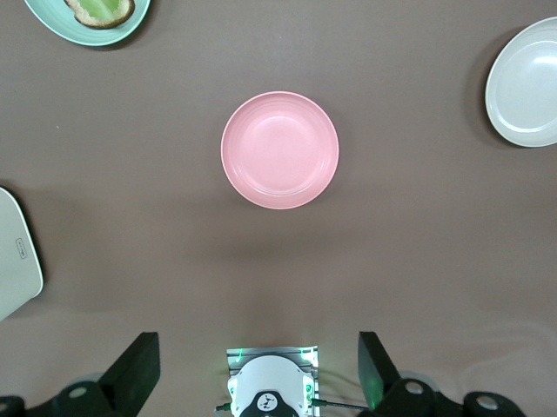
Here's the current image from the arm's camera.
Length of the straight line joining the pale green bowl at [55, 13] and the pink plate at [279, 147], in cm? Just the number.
39.8
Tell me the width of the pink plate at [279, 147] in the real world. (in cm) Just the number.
19.7
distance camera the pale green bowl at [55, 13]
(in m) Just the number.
0.510
